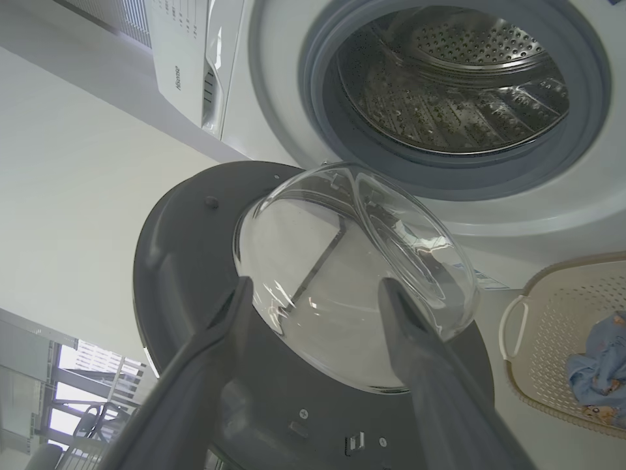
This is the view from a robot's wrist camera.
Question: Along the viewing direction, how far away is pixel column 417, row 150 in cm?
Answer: 55.1 cm

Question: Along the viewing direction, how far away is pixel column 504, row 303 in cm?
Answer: 71.4 cm

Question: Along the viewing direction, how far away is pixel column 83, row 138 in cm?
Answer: 85.5 cm

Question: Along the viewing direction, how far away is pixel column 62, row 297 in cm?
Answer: 104.0 cm

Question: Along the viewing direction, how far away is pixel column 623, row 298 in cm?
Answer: 48.6 cm

